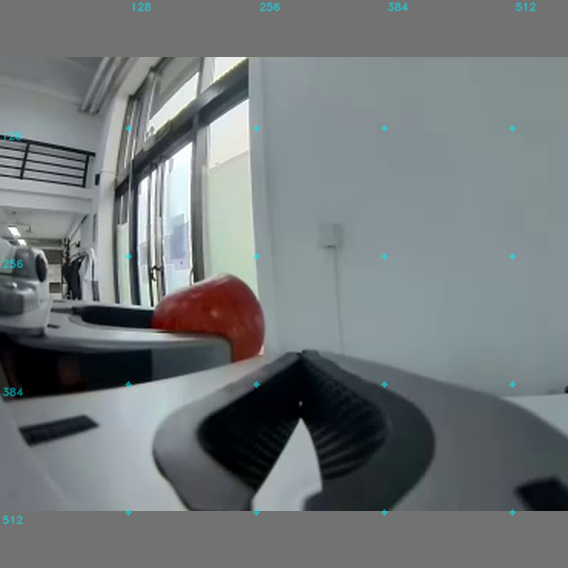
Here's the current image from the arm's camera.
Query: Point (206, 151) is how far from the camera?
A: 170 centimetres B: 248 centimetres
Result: A
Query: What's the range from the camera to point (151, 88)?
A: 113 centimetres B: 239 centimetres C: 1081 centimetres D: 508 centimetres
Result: B
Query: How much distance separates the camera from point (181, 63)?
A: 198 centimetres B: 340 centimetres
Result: A
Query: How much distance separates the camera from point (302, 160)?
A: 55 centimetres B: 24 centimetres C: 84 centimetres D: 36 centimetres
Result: C
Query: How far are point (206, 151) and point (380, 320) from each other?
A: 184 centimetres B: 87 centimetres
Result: A
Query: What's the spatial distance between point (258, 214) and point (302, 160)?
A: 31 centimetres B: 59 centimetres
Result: A
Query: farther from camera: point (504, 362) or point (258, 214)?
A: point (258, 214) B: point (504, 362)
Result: A
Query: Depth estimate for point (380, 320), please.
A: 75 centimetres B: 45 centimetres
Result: A
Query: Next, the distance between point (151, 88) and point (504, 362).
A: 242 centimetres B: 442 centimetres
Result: B
